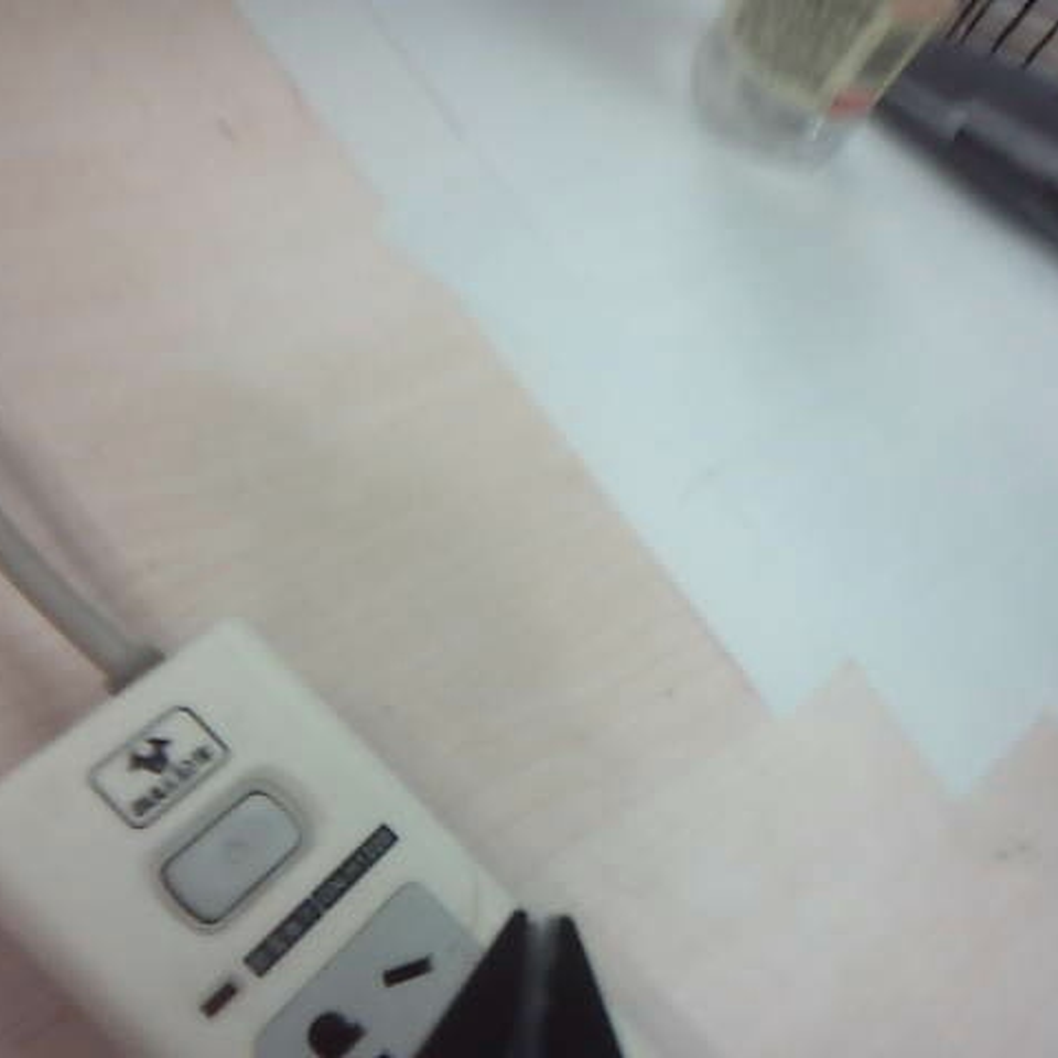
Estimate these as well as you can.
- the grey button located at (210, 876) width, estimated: 1.2 cm.
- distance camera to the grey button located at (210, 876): 15.6 cm.
